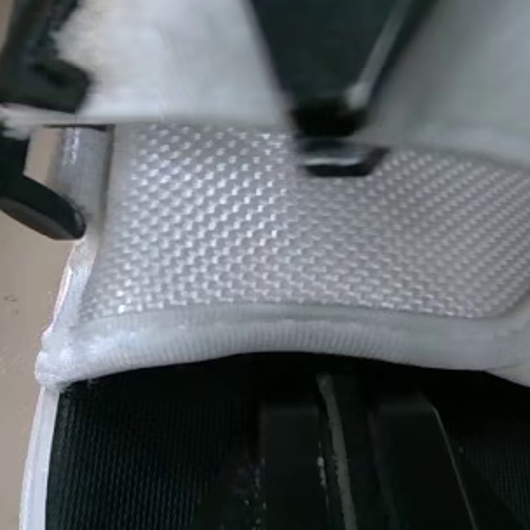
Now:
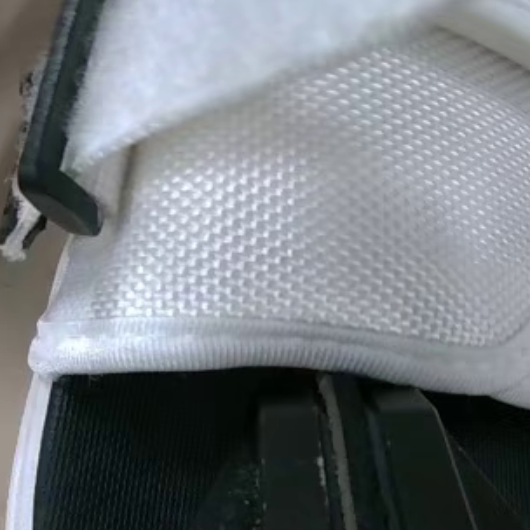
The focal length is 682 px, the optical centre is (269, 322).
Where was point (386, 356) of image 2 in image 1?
moved
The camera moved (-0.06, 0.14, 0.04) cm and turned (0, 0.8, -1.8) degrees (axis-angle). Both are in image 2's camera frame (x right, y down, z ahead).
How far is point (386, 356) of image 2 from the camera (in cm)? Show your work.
In image 1: it moved, so can't triangulate
Depth by eye: about 7.9 cm
